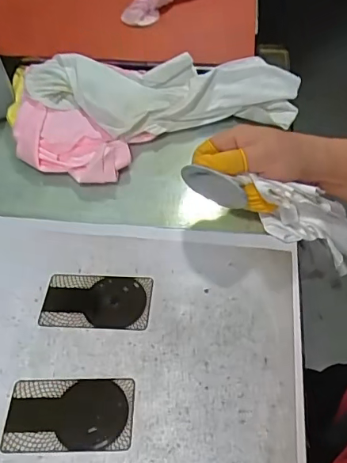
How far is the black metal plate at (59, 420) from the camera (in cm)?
31.1
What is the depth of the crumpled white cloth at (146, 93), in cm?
51.0
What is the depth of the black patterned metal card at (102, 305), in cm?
36.9
